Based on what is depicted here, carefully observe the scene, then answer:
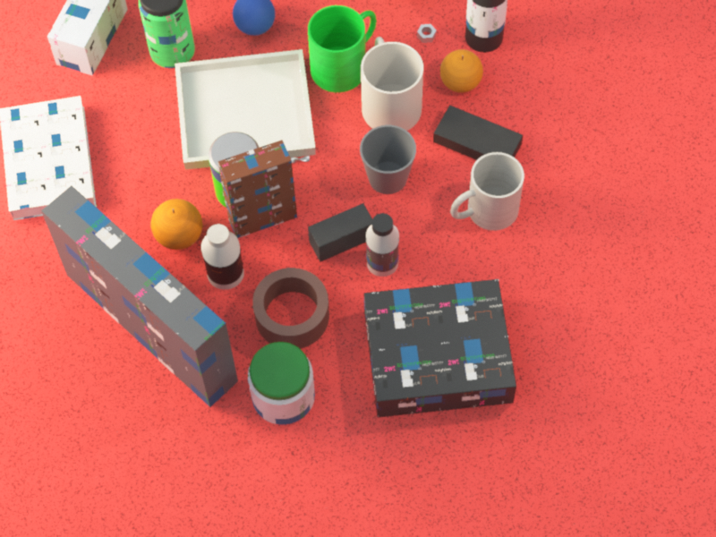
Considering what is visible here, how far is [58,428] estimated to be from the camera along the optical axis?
2155mm

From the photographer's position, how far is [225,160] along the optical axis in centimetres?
215.6

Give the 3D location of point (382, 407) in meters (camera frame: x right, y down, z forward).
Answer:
(0.034, 0.189, 2.123)

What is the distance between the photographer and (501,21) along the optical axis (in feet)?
7.782

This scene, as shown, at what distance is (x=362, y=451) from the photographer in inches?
83.96

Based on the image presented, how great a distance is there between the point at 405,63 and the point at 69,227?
23.05 inches

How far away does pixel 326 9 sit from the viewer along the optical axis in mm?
2342

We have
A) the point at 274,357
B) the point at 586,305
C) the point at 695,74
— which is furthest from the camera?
the point at 695,74

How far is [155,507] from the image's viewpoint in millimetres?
2101

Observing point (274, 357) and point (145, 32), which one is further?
point (145, 32)

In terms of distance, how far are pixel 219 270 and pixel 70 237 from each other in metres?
0.229

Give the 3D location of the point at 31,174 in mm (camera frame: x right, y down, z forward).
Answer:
(-483, -138, 2307)

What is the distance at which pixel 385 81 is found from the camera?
239.3 cm

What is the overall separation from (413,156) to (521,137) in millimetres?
183

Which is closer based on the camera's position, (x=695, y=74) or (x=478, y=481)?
(x=478, y=481)

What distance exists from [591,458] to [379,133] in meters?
0.562

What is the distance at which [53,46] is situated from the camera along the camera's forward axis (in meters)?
2.385
